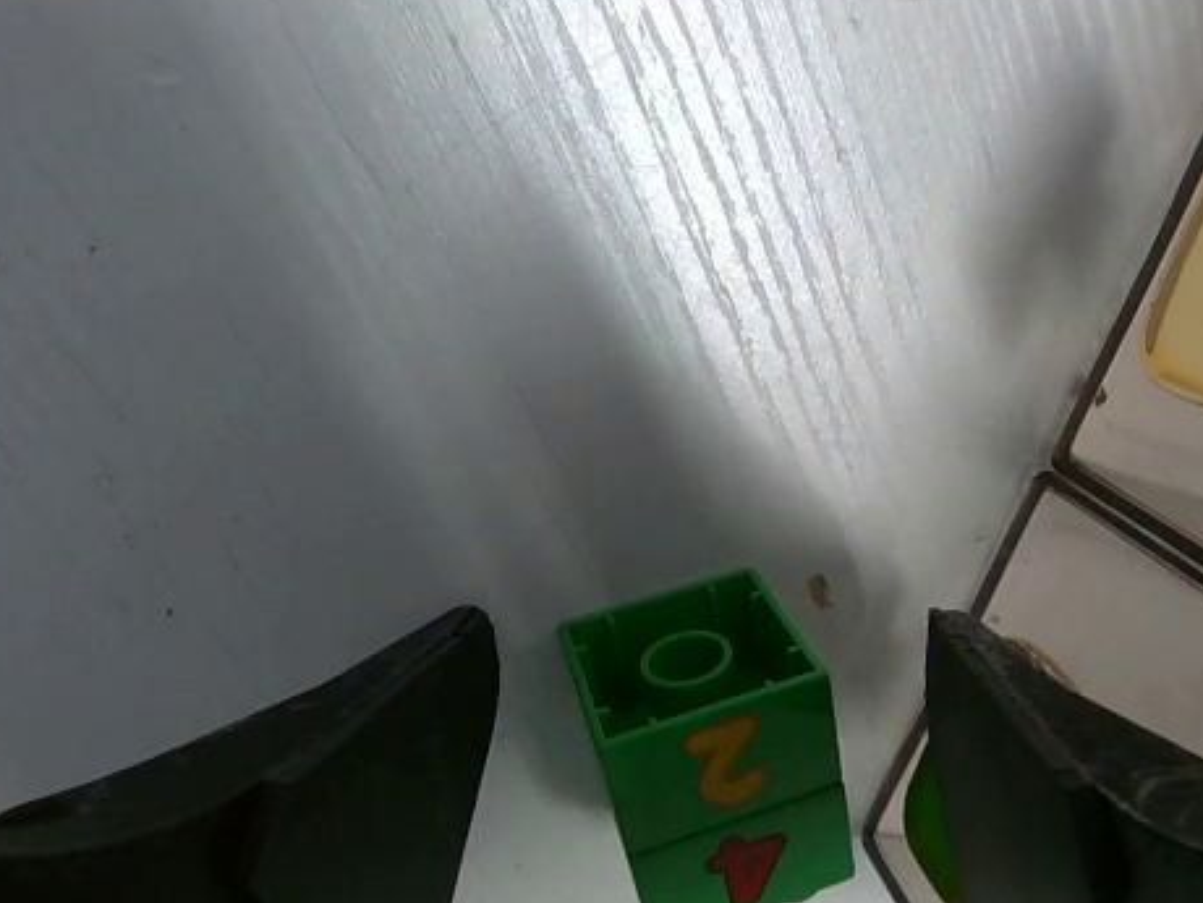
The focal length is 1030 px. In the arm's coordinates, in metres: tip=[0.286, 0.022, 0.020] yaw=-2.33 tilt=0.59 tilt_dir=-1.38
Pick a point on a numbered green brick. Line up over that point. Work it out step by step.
Numbered green brick: pixel (704, 692)
Where the gripper would land: (704, 633)
Gap right in the image ≈ -0.006 m
Gap up in the image ≈ 0.002 m
Image right, in the arm's axes = (cos(yaw), sin(yaw)) = (cos(-2.33), sin(-2.33)) = (-0.688, -0.725)
Image up, in the arm's axes = (-sin(yaw), cos(yaw)) = (0.725, -0.688)
Move = gap right × image right + gap up × image up = -0.006 × (-0.688, -0.725) + 0.002 × (0.725, -0.688) = (0.006, 0.003) m
New position = tip + move = (0.286, 0.022) + (0.006, 0.003) = (0.292, 0.025) m
Length of the move = √(0.006² + 0.003²) = 0.007 m
Lined up to begin with (within 0.02 m)? 0.007 < 0.02, so yes
